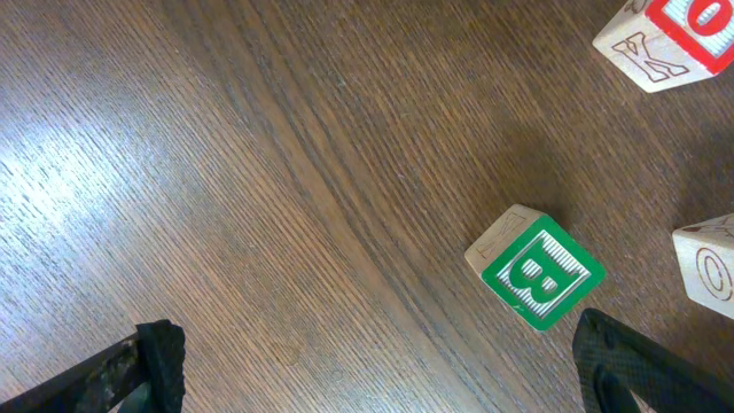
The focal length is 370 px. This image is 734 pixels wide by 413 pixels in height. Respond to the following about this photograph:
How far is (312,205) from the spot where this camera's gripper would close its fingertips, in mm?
76

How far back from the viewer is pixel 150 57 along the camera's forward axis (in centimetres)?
15.6

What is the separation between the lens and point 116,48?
0.156 meters

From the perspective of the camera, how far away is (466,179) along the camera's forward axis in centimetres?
15.4

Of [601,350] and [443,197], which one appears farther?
[443,197]

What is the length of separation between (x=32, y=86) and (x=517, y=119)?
0.207m

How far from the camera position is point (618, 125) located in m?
0.149

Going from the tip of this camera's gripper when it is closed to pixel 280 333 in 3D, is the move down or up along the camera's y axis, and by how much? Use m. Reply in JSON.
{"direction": "down", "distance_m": 0.022}

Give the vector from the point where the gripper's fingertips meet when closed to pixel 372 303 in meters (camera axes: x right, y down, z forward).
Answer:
(0.003, 0.008, 0.067)

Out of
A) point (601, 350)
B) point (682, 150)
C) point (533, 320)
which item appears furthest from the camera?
point (682, 150)

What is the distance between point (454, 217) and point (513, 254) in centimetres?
3.5

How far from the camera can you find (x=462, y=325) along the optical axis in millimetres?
161

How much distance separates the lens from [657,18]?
116 mm

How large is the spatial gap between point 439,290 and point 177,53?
150 millimetres

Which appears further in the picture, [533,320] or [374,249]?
[374,249]

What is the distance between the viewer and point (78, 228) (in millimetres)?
165

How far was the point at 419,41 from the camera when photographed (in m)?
0.149

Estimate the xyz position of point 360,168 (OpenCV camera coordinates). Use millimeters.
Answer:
(-3, -17, 156)

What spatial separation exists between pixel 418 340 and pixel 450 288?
27 millimetres

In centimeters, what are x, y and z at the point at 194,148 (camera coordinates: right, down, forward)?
(-7.4, -2.5, 15.9)

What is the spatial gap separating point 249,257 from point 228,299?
0.072ft

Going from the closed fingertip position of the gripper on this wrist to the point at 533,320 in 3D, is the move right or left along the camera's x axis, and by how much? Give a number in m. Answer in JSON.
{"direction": "right", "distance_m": 0.058}

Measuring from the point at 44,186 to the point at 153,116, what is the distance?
6.0 cm

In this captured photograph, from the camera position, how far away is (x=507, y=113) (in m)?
0.150

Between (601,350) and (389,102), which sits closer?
(601,350)

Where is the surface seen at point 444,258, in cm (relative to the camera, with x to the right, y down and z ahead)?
(3.2, 2.2, 15.8)

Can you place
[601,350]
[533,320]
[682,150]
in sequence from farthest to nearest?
1. [682,150]
2. [533,320]
3. [601,350]
